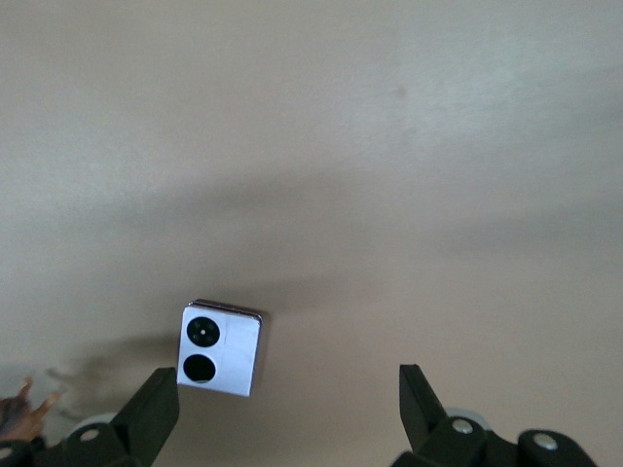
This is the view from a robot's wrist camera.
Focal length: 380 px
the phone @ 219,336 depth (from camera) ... 35.4 cm
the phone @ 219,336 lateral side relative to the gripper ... left
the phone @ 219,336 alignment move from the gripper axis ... 7.6 cm left, 5.7 cm down
